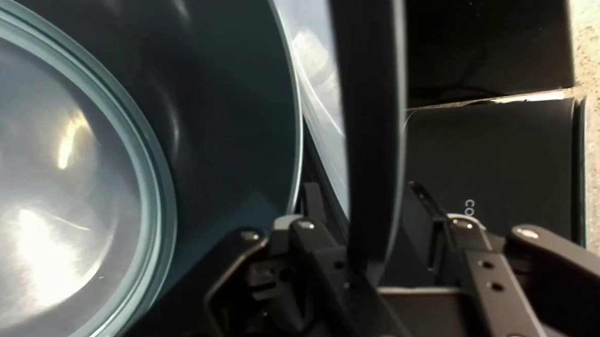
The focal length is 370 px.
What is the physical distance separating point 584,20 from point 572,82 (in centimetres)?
14.2

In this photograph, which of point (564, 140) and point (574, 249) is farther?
point (564, 140)

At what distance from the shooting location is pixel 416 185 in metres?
0.162

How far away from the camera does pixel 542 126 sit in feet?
0.941

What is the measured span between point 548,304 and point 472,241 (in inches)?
1.26

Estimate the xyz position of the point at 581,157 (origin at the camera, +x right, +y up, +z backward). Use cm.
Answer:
(19.2, 0.7, -25.7)

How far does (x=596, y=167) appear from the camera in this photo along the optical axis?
19.13 inches

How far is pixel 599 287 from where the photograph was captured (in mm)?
96

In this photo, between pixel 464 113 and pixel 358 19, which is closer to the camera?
pixel 358 19

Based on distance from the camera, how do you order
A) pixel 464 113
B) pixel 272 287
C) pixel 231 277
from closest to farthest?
pixel 231 277 → pixel 272 287 → pixel 464 113

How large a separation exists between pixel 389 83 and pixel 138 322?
0.075 metres

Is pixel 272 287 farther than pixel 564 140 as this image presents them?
No

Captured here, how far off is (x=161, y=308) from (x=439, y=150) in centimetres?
28.5

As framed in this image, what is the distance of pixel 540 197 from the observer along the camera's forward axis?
0.867ft

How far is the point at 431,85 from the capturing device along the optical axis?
1.864 feet

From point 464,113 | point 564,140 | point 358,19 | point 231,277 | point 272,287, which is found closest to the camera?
point 358,19

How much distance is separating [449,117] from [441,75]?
23.0cm

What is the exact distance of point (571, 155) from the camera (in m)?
0.264

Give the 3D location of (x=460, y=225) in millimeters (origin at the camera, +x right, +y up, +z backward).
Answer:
(54, -19, -126)

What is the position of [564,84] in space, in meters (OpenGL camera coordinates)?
(0.338, 0.107, -0.482)

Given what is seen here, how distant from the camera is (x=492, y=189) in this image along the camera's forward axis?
28.5 centimetres

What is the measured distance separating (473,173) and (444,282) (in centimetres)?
20.2

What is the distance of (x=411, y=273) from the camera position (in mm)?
289
